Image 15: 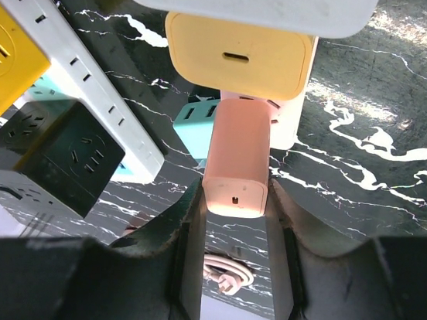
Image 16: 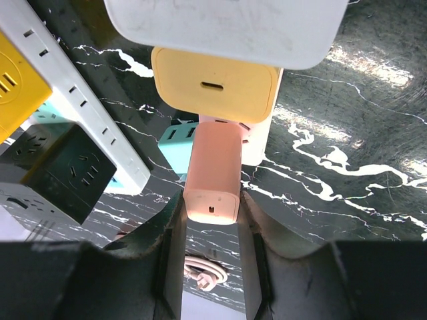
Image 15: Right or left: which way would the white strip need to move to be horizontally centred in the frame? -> right
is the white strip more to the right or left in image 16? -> left
